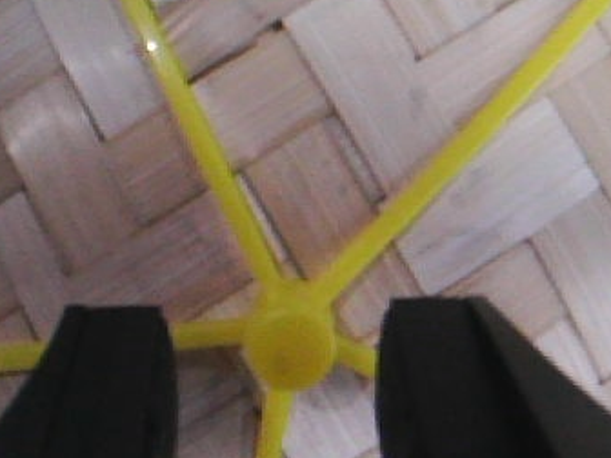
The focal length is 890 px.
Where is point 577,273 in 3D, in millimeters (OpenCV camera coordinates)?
(44, 7, 152)

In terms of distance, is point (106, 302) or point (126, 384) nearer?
point (126, 384)

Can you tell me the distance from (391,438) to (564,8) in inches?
3.17

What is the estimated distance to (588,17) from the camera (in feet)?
0.49

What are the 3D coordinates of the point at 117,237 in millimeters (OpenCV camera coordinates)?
(-30, 1, 145)

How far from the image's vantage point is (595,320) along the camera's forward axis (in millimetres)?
153

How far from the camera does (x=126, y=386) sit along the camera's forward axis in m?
0.10

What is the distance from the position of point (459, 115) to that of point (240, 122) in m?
0.04

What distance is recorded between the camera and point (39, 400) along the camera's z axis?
0.302 ft

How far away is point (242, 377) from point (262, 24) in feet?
0.19

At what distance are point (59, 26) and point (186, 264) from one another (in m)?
0.04

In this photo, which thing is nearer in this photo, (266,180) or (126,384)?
(126,384)

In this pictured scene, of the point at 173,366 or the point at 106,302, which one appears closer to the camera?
the point at 173,366

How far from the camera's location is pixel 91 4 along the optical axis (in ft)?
0.47

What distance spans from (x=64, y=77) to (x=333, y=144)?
1.81 inches

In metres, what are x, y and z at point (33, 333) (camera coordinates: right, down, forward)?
(-0.045, 0.017, 0.148)

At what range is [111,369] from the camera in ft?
0.32

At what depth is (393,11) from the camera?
145 mm

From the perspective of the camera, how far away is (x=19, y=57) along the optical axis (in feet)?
0.48

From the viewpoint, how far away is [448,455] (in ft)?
0.29
